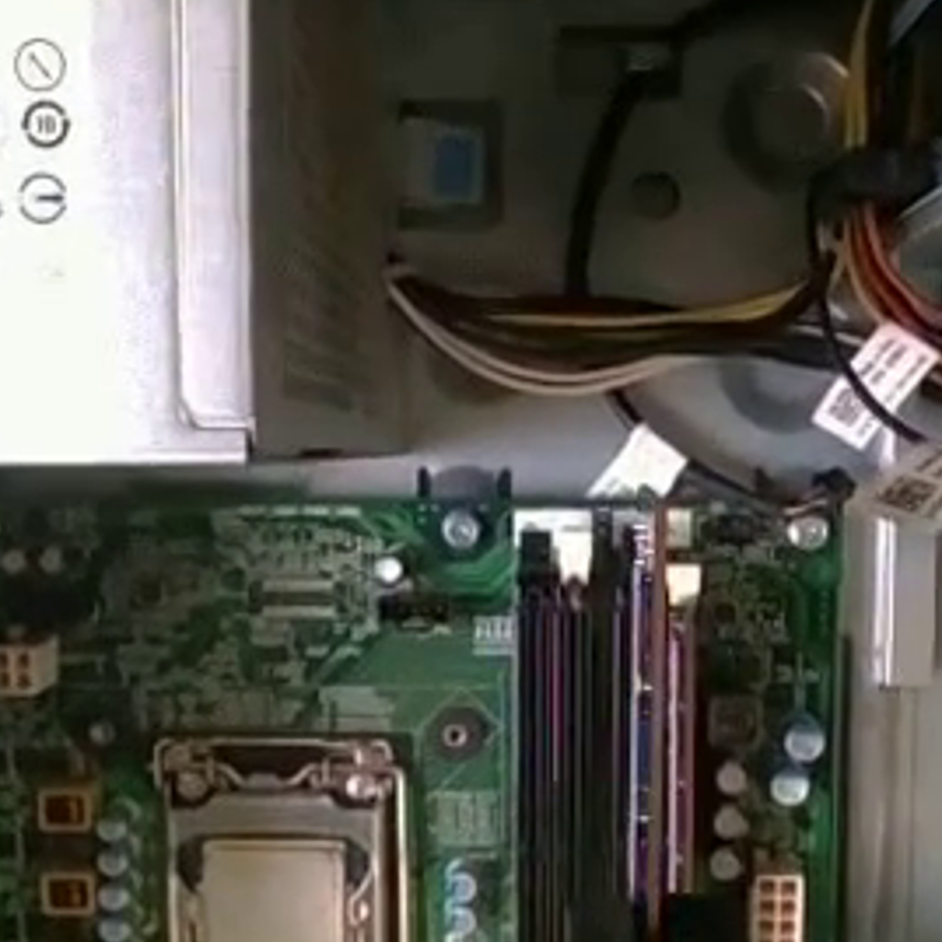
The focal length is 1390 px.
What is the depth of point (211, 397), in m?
0.145
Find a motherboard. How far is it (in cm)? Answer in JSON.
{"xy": [134, 793], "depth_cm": 29.4}
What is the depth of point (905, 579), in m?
0.296
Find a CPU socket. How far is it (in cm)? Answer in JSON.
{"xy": [281, 821], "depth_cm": 29.1}
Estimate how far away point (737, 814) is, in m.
0.283
